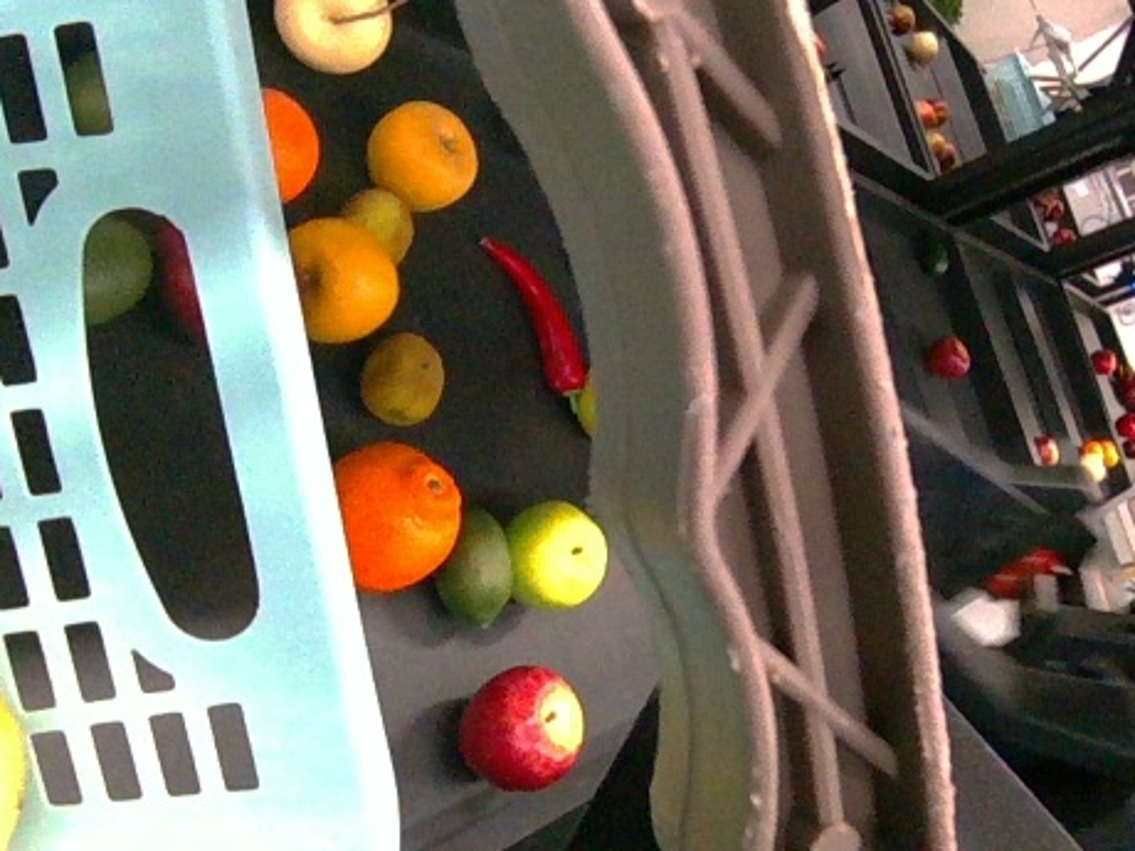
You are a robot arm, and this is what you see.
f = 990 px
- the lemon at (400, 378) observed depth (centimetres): 64.0
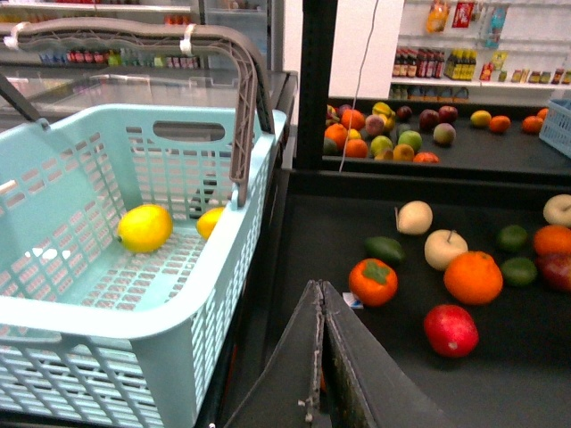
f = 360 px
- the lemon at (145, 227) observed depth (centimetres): 49.2
